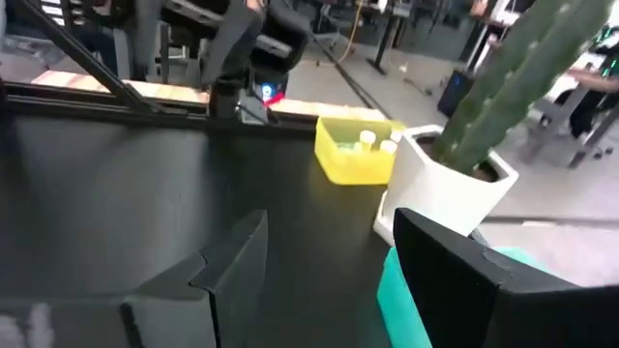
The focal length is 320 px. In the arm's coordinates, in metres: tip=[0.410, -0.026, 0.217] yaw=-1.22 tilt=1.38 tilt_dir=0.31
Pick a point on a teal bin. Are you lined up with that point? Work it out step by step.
Teal bin: pixel (407, 333)
Spot straight below the gripper: below the image
Offset right in the image ~ 0.117 m
Offset up in the image ~ 0.080 m
Image right, in the arm's axes = (cos(yaw), sin(yaw)) = (cos(-1.22), sin(-1.22)) = (0.344, -0.939)
Image up, in the arm's axes = (-sin(yaw), cos(yaw)) = (0.939, 0.344)
Move = offset right * image right + offset up * image up = 0.117 * (0.344, -0.939) + 0.080 * (0.939, 0.344) = (0.115, -0.082) m
Goal = tip + move = (0.410, -0.026) + (0.115, -0.082) = (0.525, -0.108) m
Length of the move = sqrt(0.115**2 + (-0.082)**2) = 0.141 m
Lined up (within 0.02 m)? 0.141 >= 0.02, so no
